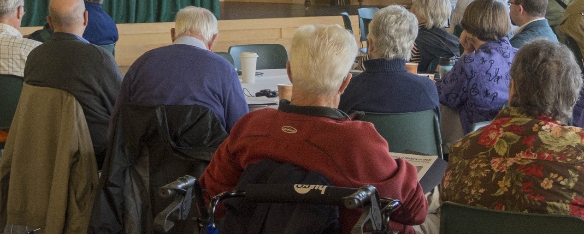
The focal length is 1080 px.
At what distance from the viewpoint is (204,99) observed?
397 cm

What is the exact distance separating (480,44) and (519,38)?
79cm

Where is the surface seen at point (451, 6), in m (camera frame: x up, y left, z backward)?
(0.63, -0.91, -6.15)

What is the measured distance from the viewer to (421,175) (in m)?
3.12

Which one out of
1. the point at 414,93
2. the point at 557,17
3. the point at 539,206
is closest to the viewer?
the point at 539,206

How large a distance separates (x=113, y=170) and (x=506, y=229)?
202 centimetres

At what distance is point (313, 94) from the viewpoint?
2878mm

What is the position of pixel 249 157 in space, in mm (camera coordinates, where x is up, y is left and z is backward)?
(-102, 107, -2731)

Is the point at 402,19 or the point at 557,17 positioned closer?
the point at 402,19

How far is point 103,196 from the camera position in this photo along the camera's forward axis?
4076mm

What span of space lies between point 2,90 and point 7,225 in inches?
27.1

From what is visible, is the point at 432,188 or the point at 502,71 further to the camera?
the point at 502,71

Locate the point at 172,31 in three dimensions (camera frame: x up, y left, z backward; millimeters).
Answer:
(357, 499, -4520)

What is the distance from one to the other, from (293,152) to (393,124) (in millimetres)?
1314

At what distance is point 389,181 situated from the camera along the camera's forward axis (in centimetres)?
264

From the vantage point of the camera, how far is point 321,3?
1550cm

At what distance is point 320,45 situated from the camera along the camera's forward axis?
2.88m

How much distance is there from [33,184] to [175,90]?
874mm

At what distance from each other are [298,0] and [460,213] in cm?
1343

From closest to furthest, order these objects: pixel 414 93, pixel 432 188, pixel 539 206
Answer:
1. pixel 539 206
2. pixel 432 188
3. pixel 414 93

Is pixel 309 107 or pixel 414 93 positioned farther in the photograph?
pixel 414 93

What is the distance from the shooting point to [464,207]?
2.41 m

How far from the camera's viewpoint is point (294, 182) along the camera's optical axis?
266 cm
